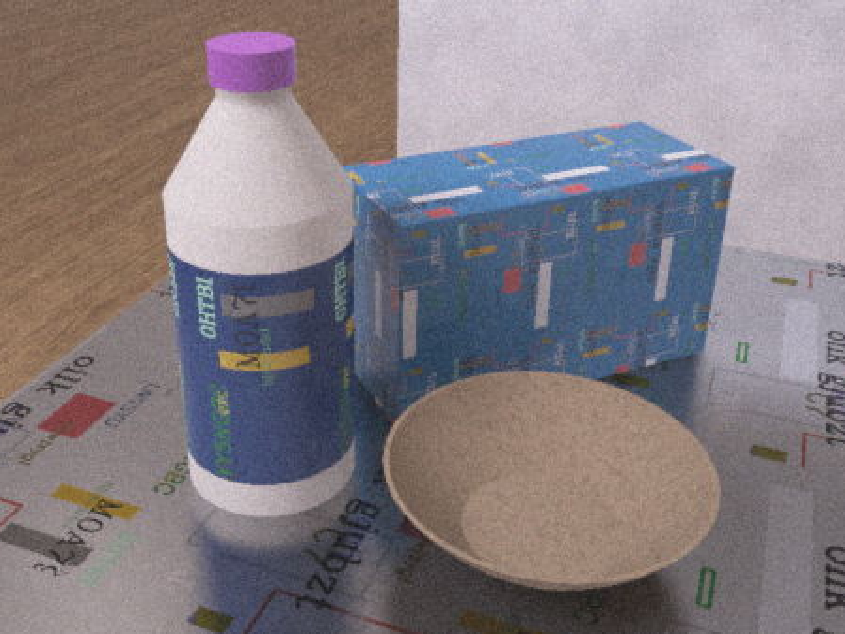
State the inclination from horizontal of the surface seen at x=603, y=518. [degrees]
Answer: 0
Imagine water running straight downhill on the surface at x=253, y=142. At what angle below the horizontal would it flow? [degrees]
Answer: 59
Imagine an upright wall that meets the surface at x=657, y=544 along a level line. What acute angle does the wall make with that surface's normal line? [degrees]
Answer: 46
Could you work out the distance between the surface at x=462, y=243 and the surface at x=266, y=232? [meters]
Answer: 0.102
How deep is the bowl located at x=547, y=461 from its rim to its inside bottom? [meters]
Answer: 0.029
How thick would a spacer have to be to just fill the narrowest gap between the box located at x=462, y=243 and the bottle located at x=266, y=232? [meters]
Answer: 0.021
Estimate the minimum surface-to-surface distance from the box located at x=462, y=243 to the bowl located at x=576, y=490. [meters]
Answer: 0.022
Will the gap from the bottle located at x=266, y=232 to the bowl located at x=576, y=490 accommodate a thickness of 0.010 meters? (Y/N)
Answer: Y
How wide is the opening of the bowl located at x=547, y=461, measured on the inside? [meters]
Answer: 0.113
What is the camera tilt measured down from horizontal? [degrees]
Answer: 30
